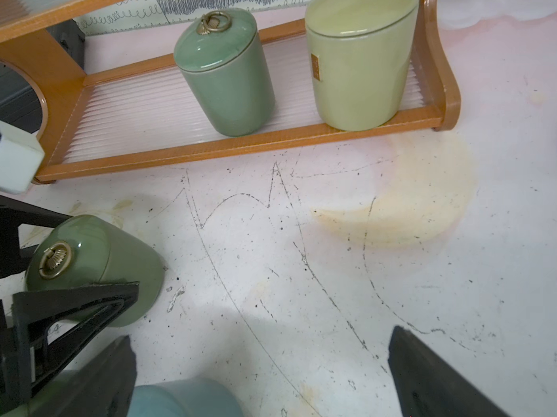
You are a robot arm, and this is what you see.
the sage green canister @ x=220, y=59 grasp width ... 7.4 cm
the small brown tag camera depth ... 20.9 cm
